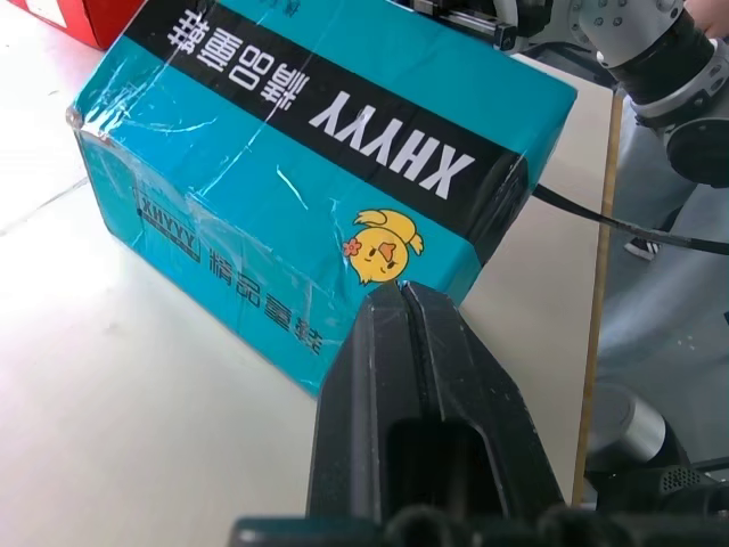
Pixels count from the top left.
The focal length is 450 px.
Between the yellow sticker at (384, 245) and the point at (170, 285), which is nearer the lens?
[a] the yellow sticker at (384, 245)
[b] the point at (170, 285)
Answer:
[a]
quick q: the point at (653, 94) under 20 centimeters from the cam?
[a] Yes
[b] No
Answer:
[b]
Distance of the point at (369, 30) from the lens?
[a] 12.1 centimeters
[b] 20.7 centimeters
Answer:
[b]
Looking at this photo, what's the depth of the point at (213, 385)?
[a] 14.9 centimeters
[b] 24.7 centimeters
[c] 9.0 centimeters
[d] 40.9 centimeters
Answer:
[b]
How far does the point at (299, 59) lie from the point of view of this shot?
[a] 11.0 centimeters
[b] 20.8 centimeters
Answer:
[b]
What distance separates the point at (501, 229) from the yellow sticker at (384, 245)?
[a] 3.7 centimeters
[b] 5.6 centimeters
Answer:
[b]
